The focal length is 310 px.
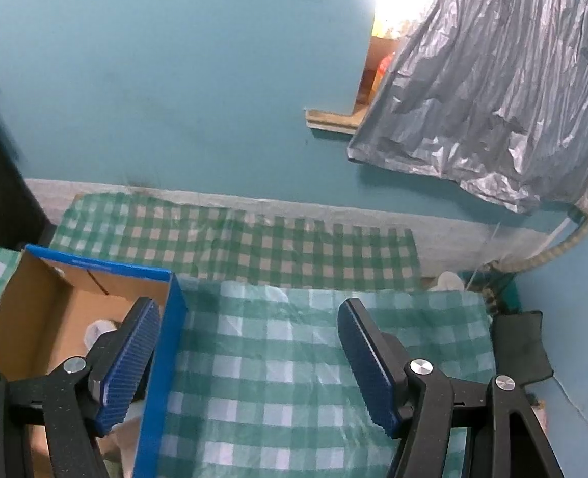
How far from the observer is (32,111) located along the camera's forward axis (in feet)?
2.01

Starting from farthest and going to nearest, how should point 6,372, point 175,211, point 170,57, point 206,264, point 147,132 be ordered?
point 175,211
point 206,264
point 147,132
point 170,57
point 6,372

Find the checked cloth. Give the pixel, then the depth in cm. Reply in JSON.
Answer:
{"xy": [287, 378], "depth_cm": 38.8}

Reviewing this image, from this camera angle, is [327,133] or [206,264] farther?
[206,264]

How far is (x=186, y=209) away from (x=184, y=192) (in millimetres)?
51

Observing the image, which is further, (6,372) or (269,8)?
(269,8)

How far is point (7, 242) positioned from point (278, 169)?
3.292ft

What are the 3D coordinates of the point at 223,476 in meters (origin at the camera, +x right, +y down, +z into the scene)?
(-0.073, 0.294, 0.299)

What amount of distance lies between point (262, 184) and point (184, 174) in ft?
0.74

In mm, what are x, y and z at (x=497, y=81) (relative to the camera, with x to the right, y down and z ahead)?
(456, -325, 513)

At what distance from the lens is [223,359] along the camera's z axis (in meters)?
0.39

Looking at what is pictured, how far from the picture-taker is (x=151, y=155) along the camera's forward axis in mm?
782

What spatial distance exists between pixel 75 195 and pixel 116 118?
0.44 meters

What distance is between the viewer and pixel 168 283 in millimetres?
348

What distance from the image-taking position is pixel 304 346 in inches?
16.39

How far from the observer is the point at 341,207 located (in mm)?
935

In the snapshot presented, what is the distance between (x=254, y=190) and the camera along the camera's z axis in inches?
35.09

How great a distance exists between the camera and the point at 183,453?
1.004ft
